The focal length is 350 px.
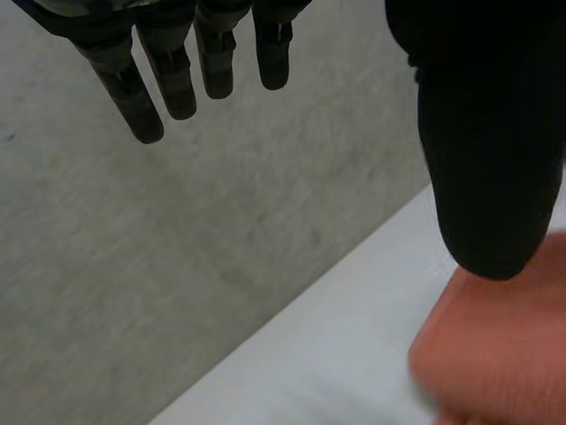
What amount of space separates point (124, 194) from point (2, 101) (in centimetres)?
22.2

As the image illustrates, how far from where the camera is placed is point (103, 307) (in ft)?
1.799

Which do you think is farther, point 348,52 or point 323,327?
point 348,52

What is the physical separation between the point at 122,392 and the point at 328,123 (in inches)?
24.87

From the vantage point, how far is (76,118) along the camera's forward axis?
1.856 feet

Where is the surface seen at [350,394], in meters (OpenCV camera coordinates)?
(0.064, 0.172, 0.331)

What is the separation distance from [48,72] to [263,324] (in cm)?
56.1

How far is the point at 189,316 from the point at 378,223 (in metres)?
0.441

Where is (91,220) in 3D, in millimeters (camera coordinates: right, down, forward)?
(-310, 9, 556)

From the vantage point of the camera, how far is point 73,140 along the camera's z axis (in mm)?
560

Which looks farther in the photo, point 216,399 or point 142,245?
point 142,245

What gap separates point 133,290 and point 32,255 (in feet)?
0.507

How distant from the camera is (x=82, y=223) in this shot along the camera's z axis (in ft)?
1.807

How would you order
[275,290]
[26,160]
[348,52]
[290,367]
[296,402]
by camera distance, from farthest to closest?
[348,52], [275,290], [26,160], [290,367], [296,402]

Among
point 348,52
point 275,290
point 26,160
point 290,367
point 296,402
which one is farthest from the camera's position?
point 348,52

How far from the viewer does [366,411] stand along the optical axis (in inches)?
11.87

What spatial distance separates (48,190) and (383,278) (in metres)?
0.534

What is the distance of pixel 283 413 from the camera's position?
1.202 ft

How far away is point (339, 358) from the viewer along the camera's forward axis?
39.6cm

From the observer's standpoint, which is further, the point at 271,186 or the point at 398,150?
the point at 398,150

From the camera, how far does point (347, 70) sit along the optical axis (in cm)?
79.3

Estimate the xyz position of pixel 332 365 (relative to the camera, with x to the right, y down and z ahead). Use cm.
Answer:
(5.5, 16.9, 39.1)

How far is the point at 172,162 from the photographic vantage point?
2.026 ft
